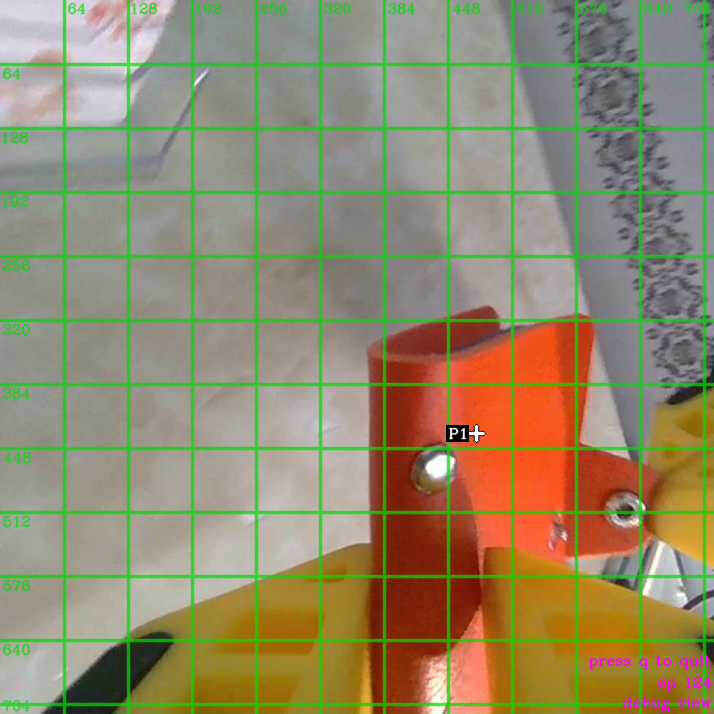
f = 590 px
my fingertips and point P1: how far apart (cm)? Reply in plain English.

About 2.5cm from point P1.

